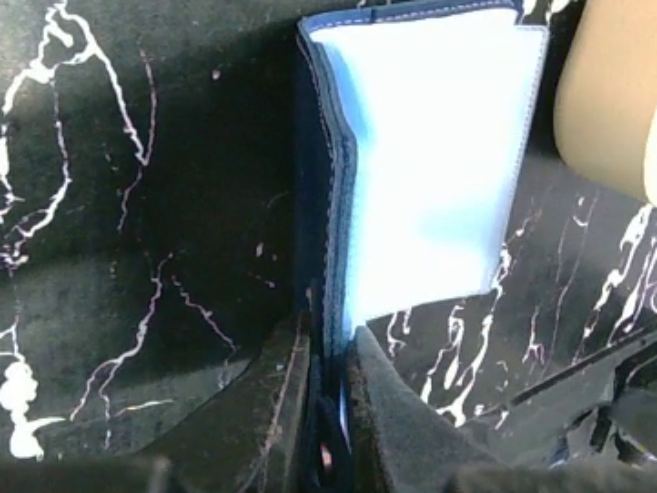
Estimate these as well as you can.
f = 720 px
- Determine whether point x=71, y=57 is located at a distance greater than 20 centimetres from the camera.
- Nope
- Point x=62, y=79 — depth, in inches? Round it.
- 6 inches
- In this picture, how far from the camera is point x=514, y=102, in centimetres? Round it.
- 20 centimetres
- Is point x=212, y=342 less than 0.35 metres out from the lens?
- Yep
